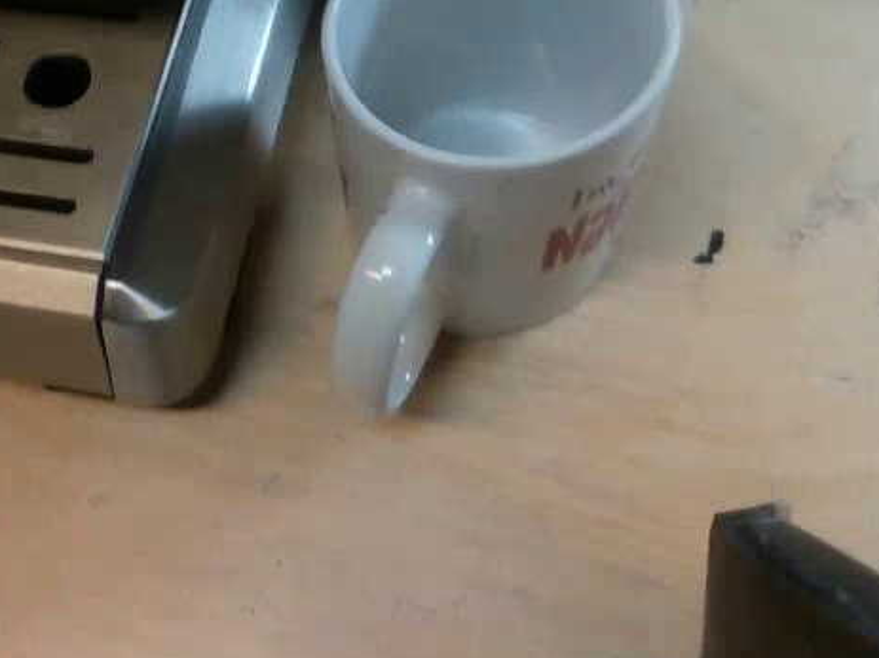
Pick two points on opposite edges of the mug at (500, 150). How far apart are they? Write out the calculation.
Actual span ≈ 7.2 cm
Edges: (339, 156), (644, 145)
Apparent span = √((644 - 339)² + (156 - 145)²) = 305 px
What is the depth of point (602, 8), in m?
0.294
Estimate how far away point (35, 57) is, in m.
0.326
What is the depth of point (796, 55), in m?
0.370
